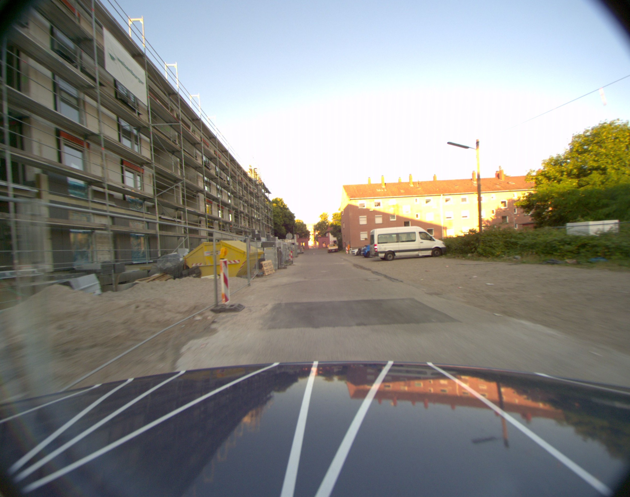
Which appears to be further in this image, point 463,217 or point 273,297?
point 463,217

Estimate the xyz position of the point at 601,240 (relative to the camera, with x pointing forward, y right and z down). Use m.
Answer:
(9.69, 12.49, -0.44)

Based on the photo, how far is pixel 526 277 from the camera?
7929mm

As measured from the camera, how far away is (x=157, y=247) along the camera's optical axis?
45.6 ft

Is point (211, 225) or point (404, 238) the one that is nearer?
point (404, 238)

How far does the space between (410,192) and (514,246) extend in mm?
29110

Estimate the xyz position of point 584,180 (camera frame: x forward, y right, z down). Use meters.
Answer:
(15.49, 18.81, -4.93)

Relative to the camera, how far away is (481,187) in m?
40.1

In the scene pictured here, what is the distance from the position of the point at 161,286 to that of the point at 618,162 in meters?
31.7

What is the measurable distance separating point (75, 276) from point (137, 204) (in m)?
5.49

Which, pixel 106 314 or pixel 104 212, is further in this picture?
pixel 104 212

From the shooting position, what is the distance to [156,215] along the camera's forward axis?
12.6 m

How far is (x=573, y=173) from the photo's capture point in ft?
62.2

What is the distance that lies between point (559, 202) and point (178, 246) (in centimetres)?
2718

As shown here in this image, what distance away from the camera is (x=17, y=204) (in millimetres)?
6668

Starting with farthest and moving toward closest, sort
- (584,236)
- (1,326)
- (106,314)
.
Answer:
(584,236) → (1,326) → (106,314)

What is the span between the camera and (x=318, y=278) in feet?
33.6

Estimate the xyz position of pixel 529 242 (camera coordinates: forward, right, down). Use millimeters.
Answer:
(11915, 11481, -448)

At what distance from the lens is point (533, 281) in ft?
23.7

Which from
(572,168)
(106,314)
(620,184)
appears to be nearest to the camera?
(106,314)

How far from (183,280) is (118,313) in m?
6.97

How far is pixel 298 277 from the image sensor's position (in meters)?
11.9

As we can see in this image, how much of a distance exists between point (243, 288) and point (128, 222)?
27.2ft
